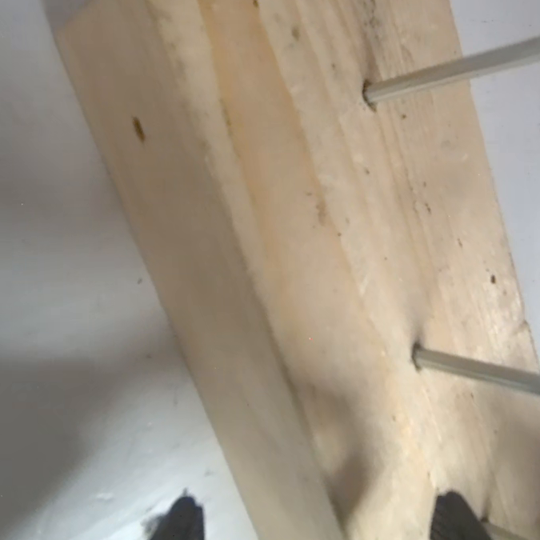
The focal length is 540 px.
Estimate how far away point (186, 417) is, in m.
0.122
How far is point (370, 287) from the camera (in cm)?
10.7
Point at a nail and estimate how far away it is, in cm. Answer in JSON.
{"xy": [444, 361], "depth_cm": 11.3}
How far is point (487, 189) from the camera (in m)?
0.138
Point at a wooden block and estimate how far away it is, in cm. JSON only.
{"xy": [316, 211], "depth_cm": 9.9}
